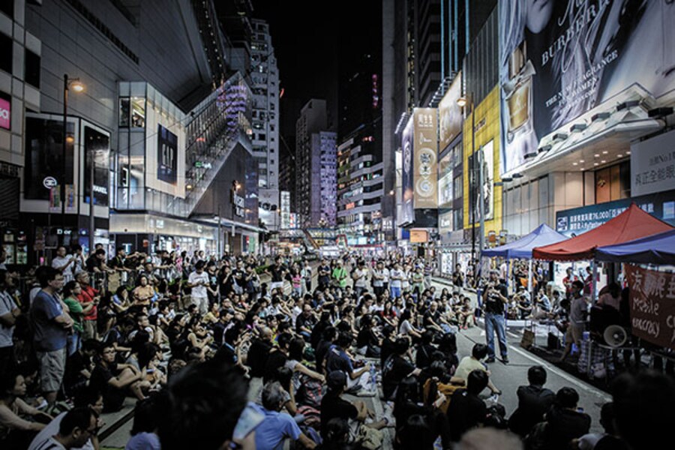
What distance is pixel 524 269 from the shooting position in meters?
24.1

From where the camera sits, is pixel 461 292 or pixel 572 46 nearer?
pixel 572 46

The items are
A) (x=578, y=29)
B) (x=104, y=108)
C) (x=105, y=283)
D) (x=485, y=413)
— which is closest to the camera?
(x=485, y=413)

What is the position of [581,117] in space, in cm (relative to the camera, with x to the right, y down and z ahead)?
(1080, -476, 2011)

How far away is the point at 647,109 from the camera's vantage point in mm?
15727

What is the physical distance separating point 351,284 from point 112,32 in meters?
26.3

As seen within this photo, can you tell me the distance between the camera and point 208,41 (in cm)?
6109

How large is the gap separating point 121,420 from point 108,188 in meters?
26.9

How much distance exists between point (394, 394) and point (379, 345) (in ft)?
13.5

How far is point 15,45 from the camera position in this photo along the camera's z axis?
63.7 ft

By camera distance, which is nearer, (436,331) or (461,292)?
(436,331)

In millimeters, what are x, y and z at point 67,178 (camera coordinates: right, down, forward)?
(-15600, -2712, 26297)

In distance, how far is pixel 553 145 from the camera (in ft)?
72.6

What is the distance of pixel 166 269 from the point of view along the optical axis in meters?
20.3

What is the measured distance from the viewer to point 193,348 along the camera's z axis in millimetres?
7129

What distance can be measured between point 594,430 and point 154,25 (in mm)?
46879

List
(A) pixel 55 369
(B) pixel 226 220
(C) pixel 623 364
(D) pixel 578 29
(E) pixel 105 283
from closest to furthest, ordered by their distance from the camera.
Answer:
1. (A) pixel 55 369
2. (C) pixel 623 364
3. (E) pixel 105 283
4. (D) pixel 578 29
5. (B) pixel 226 220

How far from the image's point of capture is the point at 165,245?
37500 millimetres

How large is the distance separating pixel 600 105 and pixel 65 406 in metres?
20.5

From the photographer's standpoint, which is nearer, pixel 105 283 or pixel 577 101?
pixel 105 283

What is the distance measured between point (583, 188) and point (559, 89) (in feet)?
17.8

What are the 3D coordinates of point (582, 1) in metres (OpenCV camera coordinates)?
(10.84, -9.91, 20.12)

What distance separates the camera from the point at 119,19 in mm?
35656
